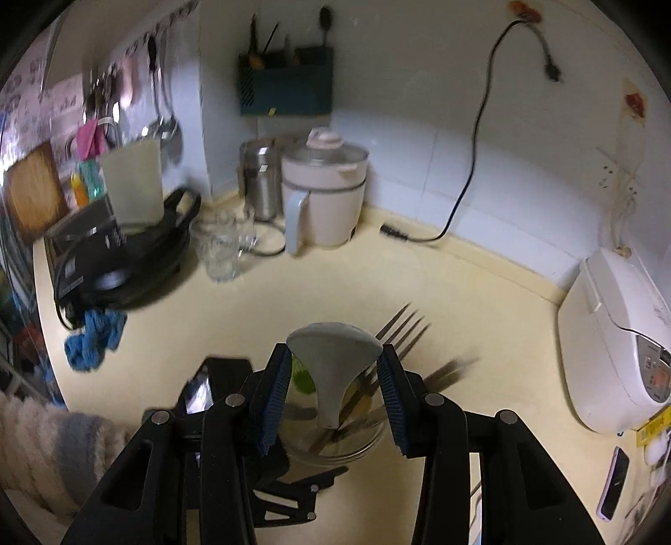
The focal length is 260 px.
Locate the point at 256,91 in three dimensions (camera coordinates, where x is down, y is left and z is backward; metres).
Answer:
(-0.432, 0.167, -0.433)

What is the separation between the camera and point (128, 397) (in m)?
0.257

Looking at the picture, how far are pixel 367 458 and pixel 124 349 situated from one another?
39.5cm

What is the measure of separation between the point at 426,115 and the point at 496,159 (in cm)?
16.0

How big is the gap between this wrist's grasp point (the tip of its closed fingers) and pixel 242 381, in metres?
0.062

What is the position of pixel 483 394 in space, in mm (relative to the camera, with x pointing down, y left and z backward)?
(156, -220, -303)

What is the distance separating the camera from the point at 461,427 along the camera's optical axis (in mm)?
61

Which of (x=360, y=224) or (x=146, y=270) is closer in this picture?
(x=146, y=270)

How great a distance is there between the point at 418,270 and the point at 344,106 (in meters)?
0.386

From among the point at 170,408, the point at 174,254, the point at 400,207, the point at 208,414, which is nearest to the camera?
the point at 208,414

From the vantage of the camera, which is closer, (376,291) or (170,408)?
(170,408)

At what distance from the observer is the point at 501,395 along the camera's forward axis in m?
0.299

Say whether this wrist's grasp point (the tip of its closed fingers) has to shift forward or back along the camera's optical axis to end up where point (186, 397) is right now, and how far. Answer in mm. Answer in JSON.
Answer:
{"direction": "forward", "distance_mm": 22}

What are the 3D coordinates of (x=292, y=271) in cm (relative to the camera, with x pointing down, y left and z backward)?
(-2.9, 7.1, -47.3)

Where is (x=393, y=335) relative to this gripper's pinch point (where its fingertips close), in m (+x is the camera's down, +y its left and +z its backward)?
(0.037, -0.093, -0.251)

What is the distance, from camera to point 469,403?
295mm

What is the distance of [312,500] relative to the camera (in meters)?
0.166

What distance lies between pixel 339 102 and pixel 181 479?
60.8 centimetres

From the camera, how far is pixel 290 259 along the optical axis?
497 millimetres

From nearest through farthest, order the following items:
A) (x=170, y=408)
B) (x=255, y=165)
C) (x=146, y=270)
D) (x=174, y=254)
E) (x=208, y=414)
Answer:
(x=208, y=414), (x=170, y=408), (x=146, y=270), (x=174, y=254), (x=255, y=165)

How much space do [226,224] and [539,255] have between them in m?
0.647

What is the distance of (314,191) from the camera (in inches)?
16.79

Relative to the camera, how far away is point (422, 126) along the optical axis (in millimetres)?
413

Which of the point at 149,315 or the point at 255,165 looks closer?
the point at 149,315

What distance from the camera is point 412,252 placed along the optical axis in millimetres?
538

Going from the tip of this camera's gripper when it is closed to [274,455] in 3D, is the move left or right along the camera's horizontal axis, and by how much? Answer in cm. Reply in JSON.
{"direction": "left", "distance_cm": 3.1}

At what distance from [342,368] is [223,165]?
0.602 metres
